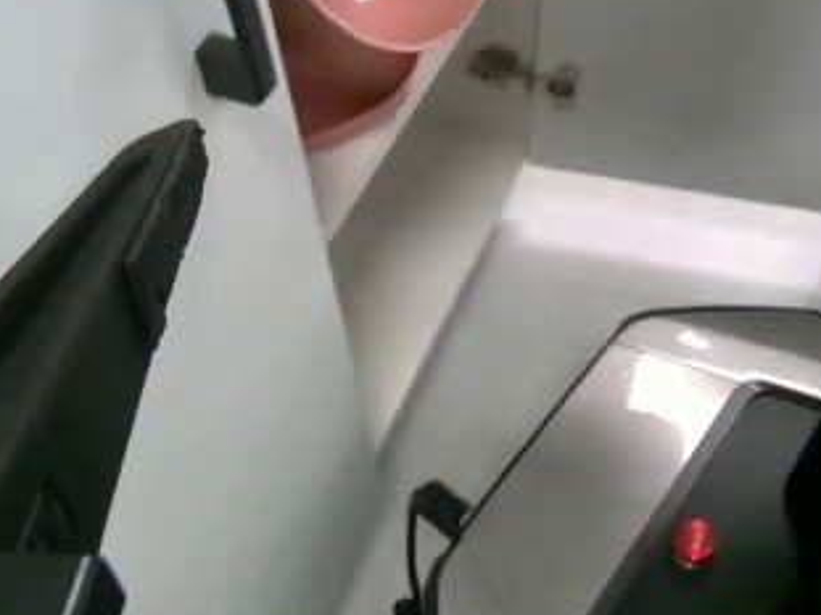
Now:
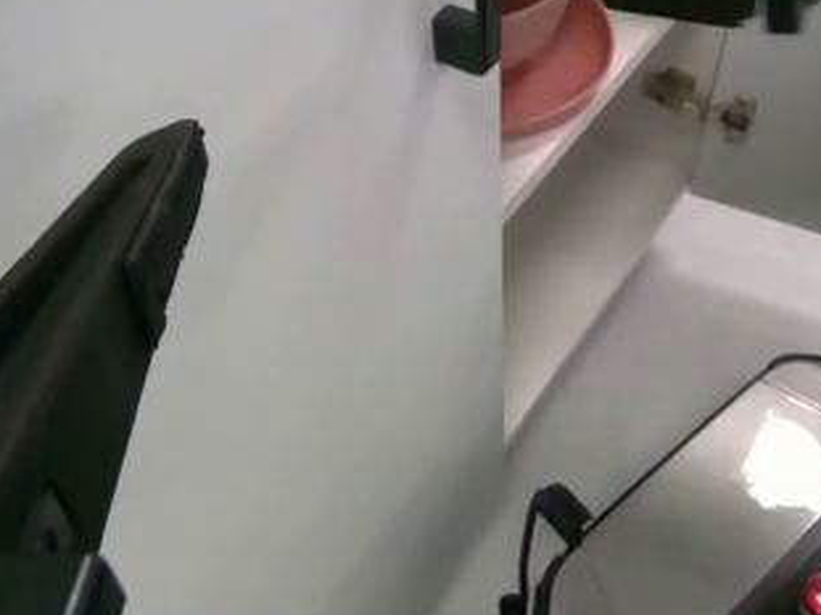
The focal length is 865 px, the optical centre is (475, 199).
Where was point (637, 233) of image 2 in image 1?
[484, 212]
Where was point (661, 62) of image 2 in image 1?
[480, 38]
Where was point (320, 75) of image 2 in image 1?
[66, 134]
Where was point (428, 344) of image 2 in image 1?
[264, 378]
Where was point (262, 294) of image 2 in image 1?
hidden
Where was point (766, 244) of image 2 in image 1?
[610, 202]
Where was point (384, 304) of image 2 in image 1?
[201, 352]
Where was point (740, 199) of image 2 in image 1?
[577, 164]
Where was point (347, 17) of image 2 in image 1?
[85, 67]
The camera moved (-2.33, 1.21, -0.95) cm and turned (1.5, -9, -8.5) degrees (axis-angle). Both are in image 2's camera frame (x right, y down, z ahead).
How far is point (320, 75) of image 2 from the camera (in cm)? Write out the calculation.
In image 1: (66, 134)
Lens distortion: small
Corrected for the turn = (66, 134) rotated by (-1.5, 9, 8.5) degrees = (234, 113)
Parallax in x = 234 − 320 = -86 px
Pixels from centre = 234 − 475 = -241 px
Depth = (focal length × move right − pixels from centre × move ahead) ÷ parallax = (865 × (-2.33) − (-241) × (-0.95)) ÷ (-86) = (-2015.45 − 228.95) ÷ (-86) = -2244.4 ÷ (-86) = 26.1 cm
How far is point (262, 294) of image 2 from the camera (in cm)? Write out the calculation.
In image 1: hidden, so can't triangulate
Depth by eye ≈ 27.2 cm
